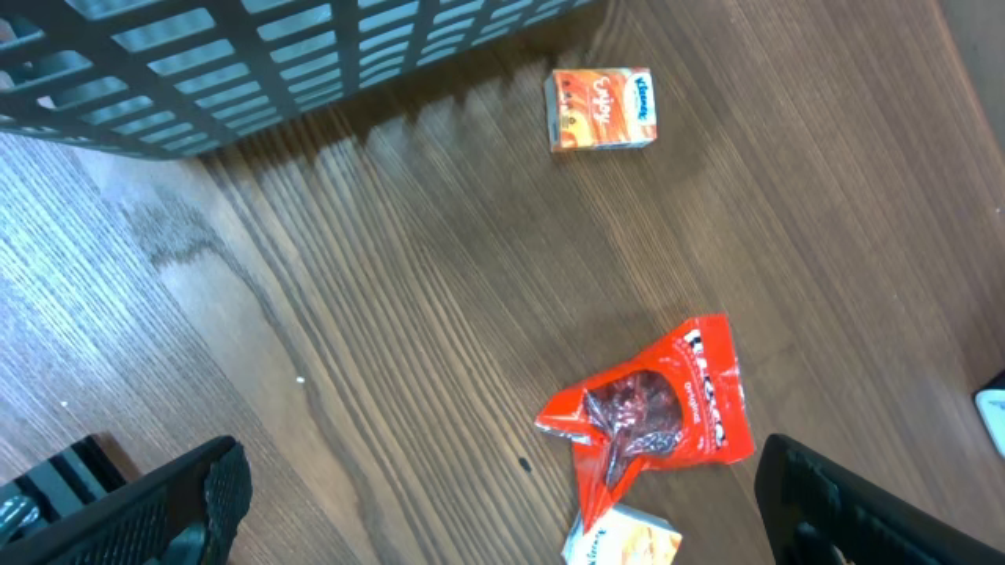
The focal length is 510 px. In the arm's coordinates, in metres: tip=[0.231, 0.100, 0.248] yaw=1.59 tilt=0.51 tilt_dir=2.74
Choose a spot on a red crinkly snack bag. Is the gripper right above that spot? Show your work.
Red crinkly snack bag: at (650, 416)
Where the gripper would land: (415, 334)
Error right in the image ≈ 0.154 m
Error up in the image ≈ -0.053 m
Image right, in the arm's axes = (cos(yaw), sin(yaw)) = (cos(1.59), sin(1.59)) = (-0.019, 1.000)
Image up, in the arm's axes = (-sin(yaw), cos(yaw)) = (-1.000, -0.019)
Move = error right * image right + error up * image up = 0.154 * (-0.019, 1.000) + (-0.053) * (-1.000, -0.019) = (0.050, 0.155) m
Target = tip + move = (0.231, 0.100) + (0.050, 0.155) = (0.281, 0.255) m
Length of the move = sqrt(0.050^2 + 0.155^2) = 0.163 m
Lined up (within 0.02 m)? 0.163 >= 0.02, so no
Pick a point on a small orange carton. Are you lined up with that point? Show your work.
Small orange carton: at (602, 102)
Where the gripper would land: (415, 334)
Error right in the image ≈ 0.123 m
Error up in the image ≈ 0.161 m
Image right, in the arm's axes = (cos(yaw), sin(yaw)) = (cos(1.59), sin(1.59)) = (-0.019, 1.000)
Image up, in the arm's axes = (-sin(yaw), cos(yaw)) = (-1.000, -0.019)
Move = error right * image right + error up * image up = 0.123 * (-0.019, 1.000) + 0.161 * (-1.000, -0.019) = (-0.163, 0.120) m
Target = tip + move = (0.231, 0.100) + (-0.163, 0.120) = (0.068, 0.220) m
Length of the move = sqrt((-0.163)^2 + 0.120^2) = 0.202 m
Lined up (within 0.02 m)? 0.202 >= 0.02, so no
